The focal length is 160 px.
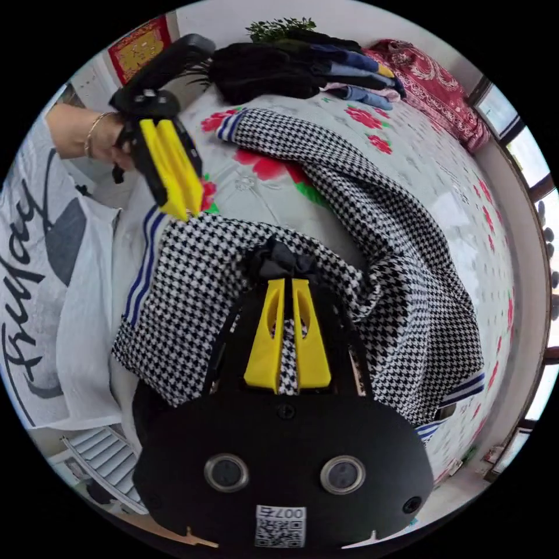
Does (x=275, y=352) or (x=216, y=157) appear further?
(x=216, y=157)

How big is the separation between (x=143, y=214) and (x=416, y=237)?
0.482 metres

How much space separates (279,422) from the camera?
0.041 metres

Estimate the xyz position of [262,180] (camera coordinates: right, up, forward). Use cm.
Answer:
(-3.1, 17.1, 23.2)

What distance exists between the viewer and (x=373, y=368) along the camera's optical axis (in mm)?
154

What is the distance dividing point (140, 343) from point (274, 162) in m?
0.353

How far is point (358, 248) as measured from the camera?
218 millimetres

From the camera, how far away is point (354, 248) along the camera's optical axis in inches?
8.76

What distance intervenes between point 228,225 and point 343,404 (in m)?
0.200

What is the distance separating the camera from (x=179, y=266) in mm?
175

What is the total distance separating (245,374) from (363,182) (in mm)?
296

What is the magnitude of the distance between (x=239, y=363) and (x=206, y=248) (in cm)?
15.4

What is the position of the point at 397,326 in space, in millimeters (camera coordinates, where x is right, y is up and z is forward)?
(126, -45, 148)

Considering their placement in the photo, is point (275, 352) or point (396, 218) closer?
point (275, 352)

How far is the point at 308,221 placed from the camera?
0.744 feet

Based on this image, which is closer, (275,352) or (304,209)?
(275,352)

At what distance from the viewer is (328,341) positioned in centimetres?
7.4

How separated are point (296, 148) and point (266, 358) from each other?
0.975 ft

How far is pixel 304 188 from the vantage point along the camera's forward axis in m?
0.234

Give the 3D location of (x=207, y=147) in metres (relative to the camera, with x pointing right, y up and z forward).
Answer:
(-0.144, 0.270, 0.232)

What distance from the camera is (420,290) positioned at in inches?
6.34
